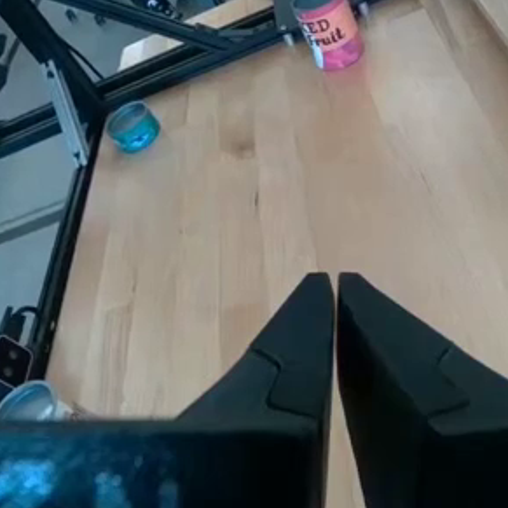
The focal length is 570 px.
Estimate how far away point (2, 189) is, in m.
2.612
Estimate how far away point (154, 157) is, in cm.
71.6
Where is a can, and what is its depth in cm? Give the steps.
Location: (320, 4)
Opposite edges: (303, 35), (354, 15)
Apparent size = √((354 − 303)² + (35 − 15)²) = 55 px
Physical size ≈ 6.2 cm
Distance from the camera = focal length × physical size / apparent size = 570 × 6.2 / 55 = 64.3 cm
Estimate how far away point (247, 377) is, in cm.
6.4
